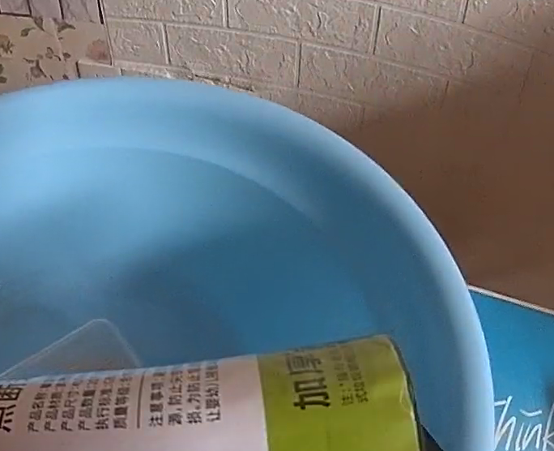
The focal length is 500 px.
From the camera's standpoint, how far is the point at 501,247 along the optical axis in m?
0.748

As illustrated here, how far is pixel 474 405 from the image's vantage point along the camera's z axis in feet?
0.365

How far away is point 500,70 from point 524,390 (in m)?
0.458

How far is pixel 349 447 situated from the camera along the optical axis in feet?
0.250

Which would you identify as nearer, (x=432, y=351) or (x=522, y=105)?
(x=432, y=351)

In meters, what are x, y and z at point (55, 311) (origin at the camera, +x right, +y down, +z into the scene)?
(-0.103, 0.040, 0.213)

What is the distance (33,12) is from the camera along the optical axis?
2.272 feet

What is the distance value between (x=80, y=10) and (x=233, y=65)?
0.257 metres

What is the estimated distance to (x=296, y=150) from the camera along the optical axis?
7.24 inches

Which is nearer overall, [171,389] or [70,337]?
[171,389]

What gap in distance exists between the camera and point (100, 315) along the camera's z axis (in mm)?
217

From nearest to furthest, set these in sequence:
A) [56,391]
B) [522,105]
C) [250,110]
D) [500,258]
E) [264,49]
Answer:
1. [56,391]
2. [250,110]
3. [522,105]
4. [264,49]
5. [500,258]

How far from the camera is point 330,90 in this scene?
0.662 metres

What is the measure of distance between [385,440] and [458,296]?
6.8cm

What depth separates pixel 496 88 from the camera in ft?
1.887

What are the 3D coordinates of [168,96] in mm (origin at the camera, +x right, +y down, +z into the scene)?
(-43, -54, 197)

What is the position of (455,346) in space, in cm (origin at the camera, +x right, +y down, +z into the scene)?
(4.9, 3.1, 12.5)

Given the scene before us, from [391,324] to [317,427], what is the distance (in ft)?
0.253

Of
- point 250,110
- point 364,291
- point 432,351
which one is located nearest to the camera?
point 432,351

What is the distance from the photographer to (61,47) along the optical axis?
735 mm

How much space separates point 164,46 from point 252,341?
589mm

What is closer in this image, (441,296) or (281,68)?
(441,296)

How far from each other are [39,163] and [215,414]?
166 mm
